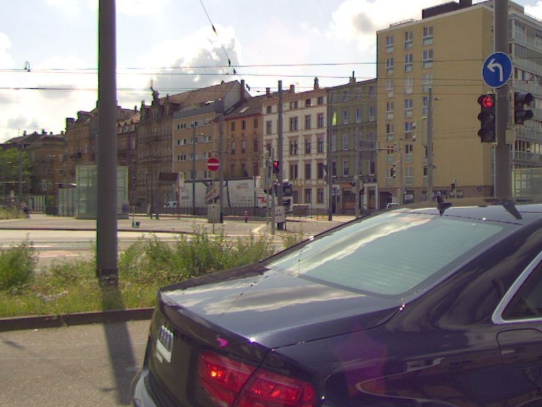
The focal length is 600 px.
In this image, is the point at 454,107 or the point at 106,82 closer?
the point at 106,82

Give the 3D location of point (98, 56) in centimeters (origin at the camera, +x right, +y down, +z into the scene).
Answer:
(-243, -202, 891)

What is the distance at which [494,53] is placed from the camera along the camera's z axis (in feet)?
32.8

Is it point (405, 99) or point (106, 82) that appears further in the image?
point (405, 99)

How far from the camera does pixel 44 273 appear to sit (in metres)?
9.59

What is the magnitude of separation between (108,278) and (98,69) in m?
2.87

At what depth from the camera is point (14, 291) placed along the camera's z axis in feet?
27.4

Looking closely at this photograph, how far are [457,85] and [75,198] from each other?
4228 centimetres

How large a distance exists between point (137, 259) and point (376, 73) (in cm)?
7022

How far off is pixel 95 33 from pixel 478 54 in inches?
244

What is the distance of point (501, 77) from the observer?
9.94 m

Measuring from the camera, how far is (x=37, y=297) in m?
7.34

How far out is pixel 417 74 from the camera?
235ft

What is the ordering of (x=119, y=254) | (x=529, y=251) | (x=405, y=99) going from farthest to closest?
(x=405, y=99)
(x=119, y=254)
(x=529, y=251)

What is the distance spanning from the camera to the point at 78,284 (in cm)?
799

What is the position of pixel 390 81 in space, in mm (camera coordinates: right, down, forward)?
(15211, -14769, 74488)

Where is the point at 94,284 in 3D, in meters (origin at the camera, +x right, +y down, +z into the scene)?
(-2.10, 0.94, 7.59)

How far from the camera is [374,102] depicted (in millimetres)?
76706

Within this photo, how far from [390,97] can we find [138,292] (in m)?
70.6

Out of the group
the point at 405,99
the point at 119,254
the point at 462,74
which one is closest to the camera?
the point at 119,254

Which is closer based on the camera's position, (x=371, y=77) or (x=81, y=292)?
(x=81, y=292)

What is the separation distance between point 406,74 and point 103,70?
6825 cm

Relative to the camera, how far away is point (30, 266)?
9.56 m
